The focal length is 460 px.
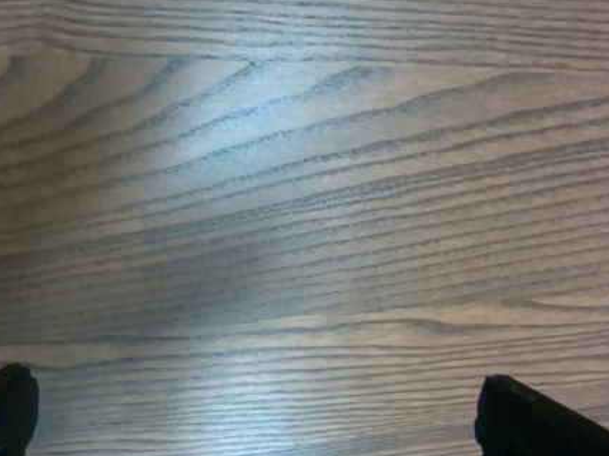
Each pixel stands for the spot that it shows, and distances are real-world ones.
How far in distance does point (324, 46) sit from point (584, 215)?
6.78 inches

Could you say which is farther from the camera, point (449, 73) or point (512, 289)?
point (512, 289)

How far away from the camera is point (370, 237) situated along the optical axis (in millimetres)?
232

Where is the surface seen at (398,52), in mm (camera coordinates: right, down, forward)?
(43, -81, 217)

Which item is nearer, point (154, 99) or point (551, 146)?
point (154, 99)

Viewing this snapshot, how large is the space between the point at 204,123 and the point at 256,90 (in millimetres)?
27

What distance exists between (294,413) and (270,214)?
106 mm

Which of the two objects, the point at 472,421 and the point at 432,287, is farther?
the point at 472,421

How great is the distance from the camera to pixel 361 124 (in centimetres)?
21.9

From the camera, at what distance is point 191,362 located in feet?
0.712

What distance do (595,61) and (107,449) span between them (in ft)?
1.019

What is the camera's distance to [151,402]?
21.5 cm

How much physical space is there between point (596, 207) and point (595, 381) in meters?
0.108

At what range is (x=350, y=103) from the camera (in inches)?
8.47

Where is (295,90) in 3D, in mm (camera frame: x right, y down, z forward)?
(-4, -61, 206)

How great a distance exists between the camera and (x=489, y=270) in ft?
0.840

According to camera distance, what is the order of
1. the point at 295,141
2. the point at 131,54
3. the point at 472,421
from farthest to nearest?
the point at 472,421
the point at 295,141
the point at 131,54

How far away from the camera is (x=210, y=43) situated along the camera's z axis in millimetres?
192

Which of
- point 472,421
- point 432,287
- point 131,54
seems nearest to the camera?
point 131,54

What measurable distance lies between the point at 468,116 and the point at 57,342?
0.723ft

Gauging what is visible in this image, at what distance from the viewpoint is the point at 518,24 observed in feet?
0.763

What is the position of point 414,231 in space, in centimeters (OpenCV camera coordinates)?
(5.4, 0.2, 23.8)

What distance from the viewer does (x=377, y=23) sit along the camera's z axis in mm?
212
